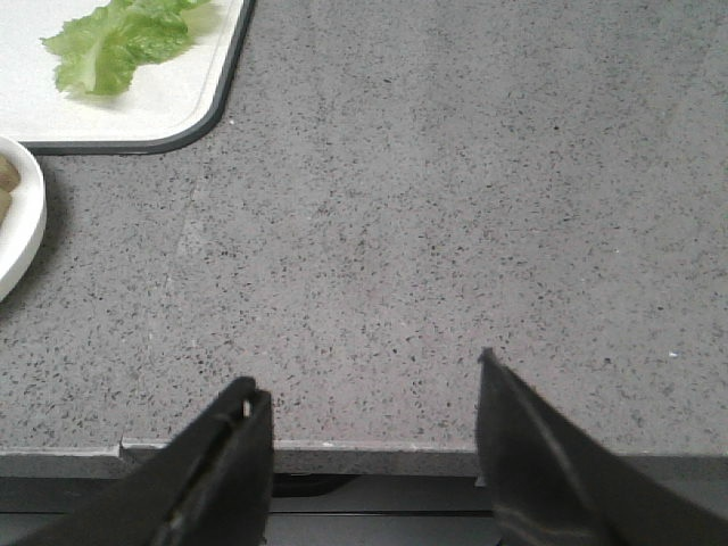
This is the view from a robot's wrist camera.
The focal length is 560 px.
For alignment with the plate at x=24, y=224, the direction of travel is left.
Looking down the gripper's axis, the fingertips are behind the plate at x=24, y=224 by 0.217 meters.
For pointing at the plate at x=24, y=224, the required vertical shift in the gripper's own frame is down.
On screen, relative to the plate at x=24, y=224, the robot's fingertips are lower.
